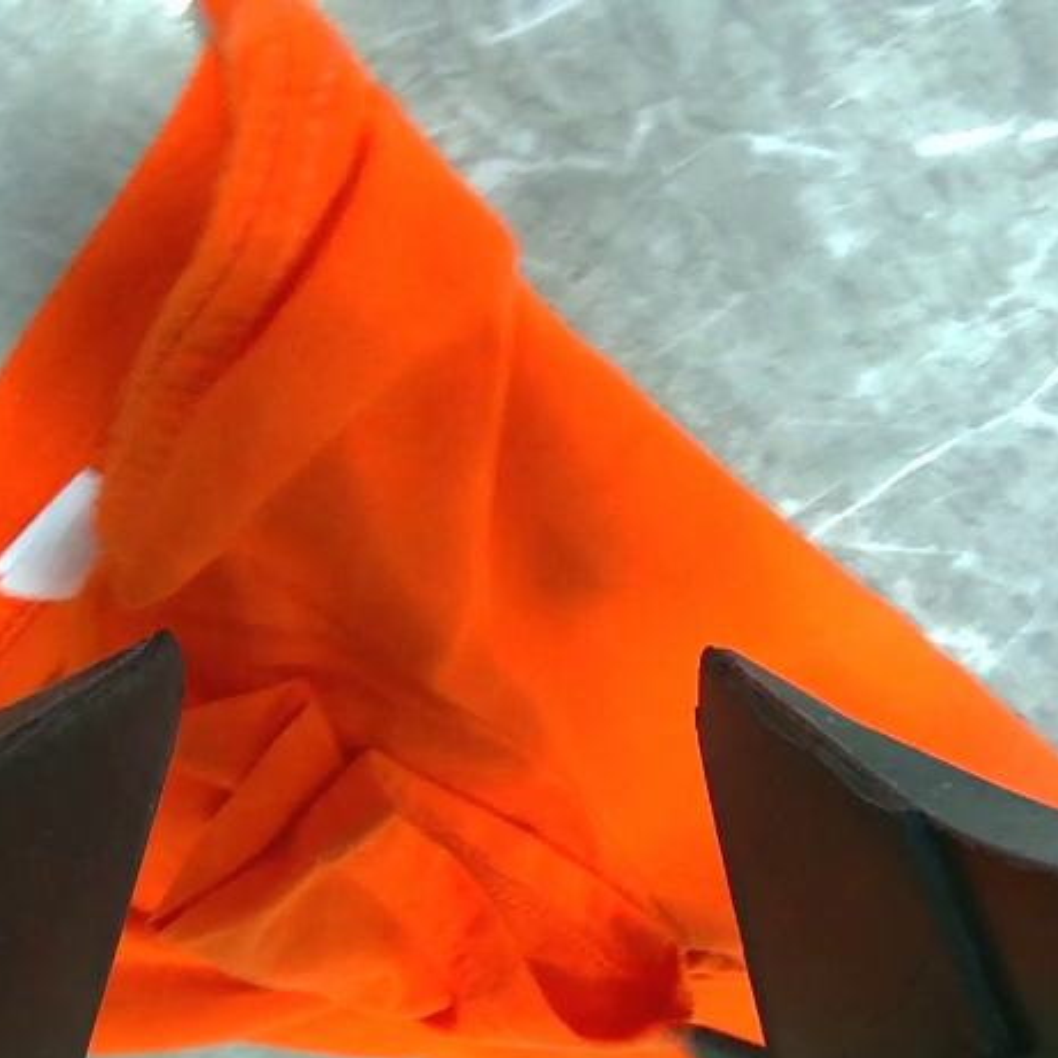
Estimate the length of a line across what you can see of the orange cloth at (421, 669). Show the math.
Real size ≈ 18.3 cm
Opposite edges: (113, 979), (670, 420)
Apparent size = √((670 - 113)² + (979 - 420)²) = 789 px
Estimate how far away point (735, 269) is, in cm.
19.5
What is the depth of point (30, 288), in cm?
15.3
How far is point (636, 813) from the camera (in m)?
0.235
